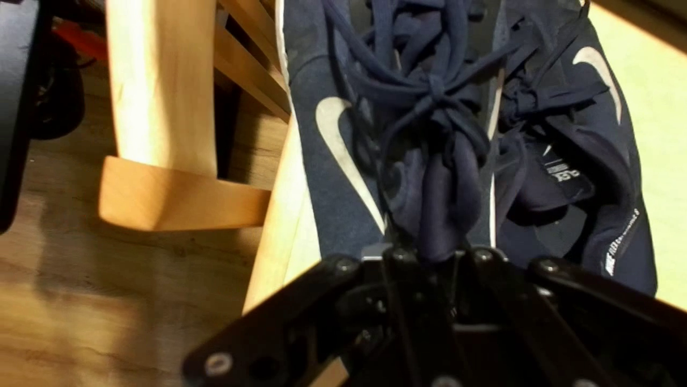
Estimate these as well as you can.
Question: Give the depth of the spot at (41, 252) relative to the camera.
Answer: About 119.8 centimetres.

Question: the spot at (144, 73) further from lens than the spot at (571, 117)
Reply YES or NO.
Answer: NO.

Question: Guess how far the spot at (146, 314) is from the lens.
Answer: About 121.1 centimetres.

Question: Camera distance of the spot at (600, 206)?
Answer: About 22.6 centimetres.

